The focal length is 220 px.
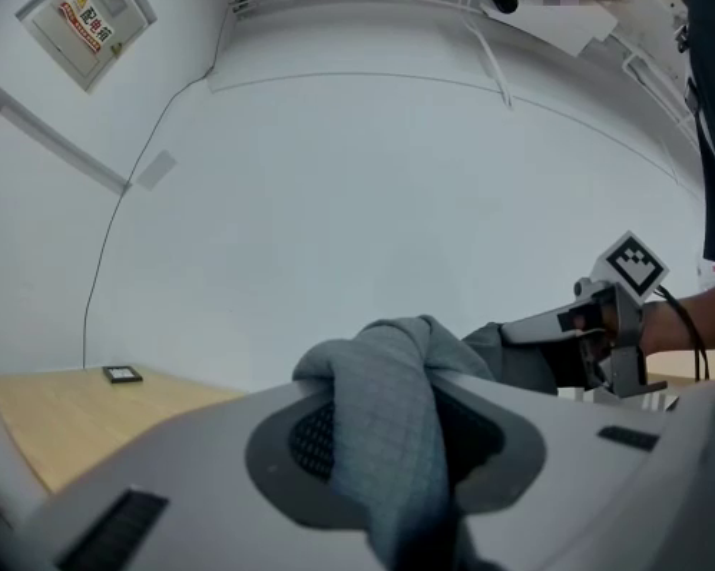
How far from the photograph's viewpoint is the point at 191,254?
0.73 meters

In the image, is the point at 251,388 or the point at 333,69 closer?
the point at 251,388

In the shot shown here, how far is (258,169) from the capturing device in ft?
2.48

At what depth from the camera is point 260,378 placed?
0.67 m

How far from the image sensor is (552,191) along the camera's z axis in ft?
2.25

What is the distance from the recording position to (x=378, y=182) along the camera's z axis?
2.384 feet

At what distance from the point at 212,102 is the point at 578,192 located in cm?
197.1

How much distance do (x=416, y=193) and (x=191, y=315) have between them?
0.93 m

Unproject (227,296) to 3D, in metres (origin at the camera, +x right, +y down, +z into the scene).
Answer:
(-0.450, 0.046, 0.706)

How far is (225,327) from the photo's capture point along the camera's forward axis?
0.69 meters

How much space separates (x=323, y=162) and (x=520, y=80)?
140.5cm

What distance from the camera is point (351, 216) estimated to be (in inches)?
28.27

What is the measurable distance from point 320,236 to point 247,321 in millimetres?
373

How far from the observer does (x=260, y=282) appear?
27.87 inches

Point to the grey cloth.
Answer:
(389, 401)

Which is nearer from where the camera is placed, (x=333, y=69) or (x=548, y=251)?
(x=548, y=251)

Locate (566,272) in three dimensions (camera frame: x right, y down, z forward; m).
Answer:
(0.862, -0.032, 0.653)

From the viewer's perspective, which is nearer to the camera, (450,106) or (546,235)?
(546,235)
